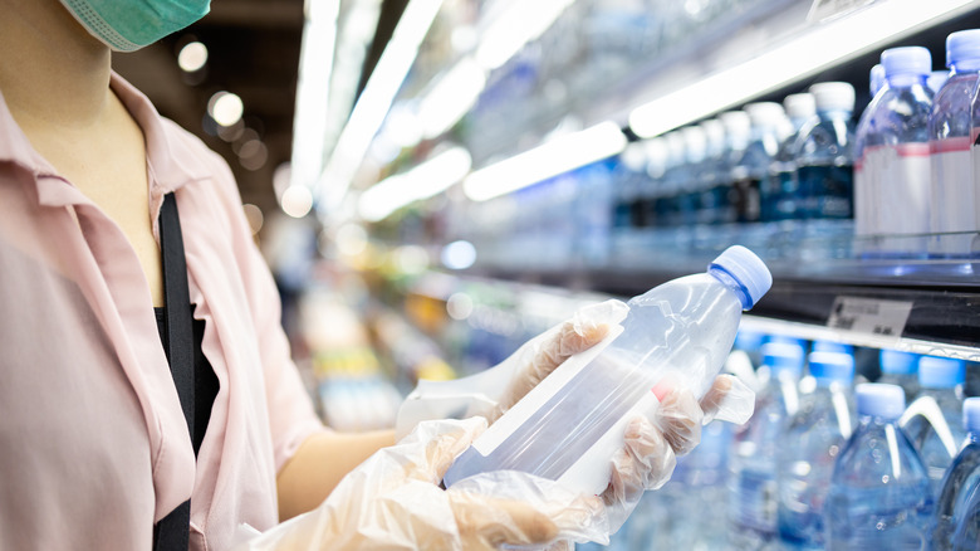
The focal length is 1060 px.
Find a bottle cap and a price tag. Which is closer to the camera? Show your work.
Bottle cap: at (745, 273), depth: about 61.7 cm
Price tag: at (870, 316), depth: about 70.1 cm
Compare the depths: 61.7 < 70.1
Closer: bottle cap
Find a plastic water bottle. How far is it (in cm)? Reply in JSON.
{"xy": [622, 379], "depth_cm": 61.8}
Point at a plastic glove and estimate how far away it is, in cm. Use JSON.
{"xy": [510, 370], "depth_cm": 69.2}
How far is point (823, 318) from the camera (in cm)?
75.9
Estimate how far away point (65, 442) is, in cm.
60.9
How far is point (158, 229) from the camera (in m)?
0.719
